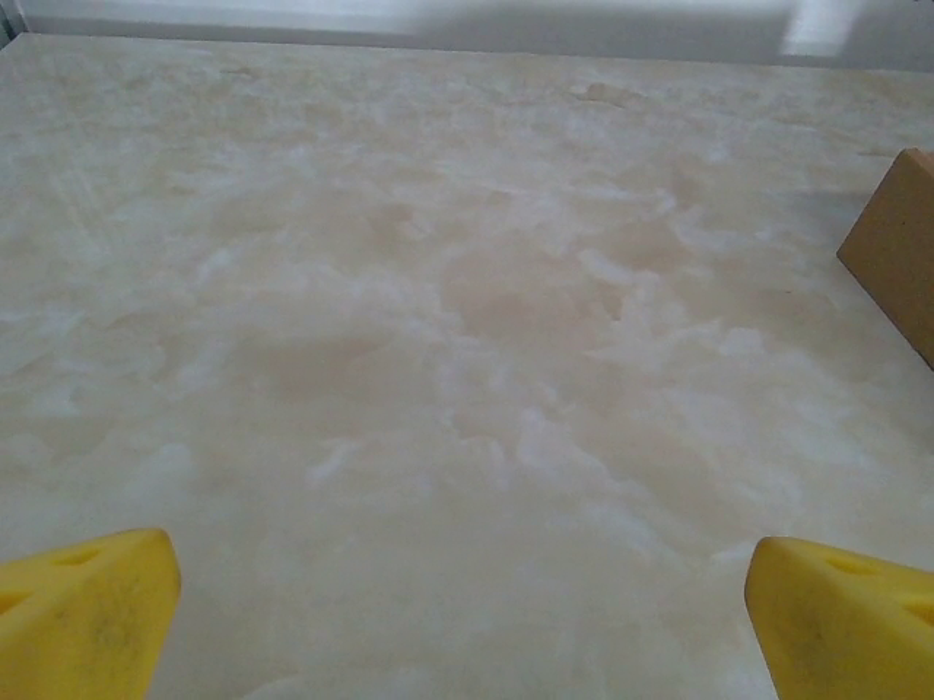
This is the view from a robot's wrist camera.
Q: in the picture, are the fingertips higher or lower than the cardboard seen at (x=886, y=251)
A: Lower.
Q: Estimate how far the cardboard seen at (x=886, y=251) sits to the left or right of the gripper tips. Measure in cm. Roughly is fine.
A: Right: 17 centimeters.
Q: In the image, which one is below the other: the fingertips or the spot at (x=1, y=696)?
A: The spot at (x=1, y=696).
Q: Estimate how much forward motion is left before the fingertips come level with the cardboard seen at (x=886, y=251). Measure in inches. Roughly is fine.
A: 6 inches.
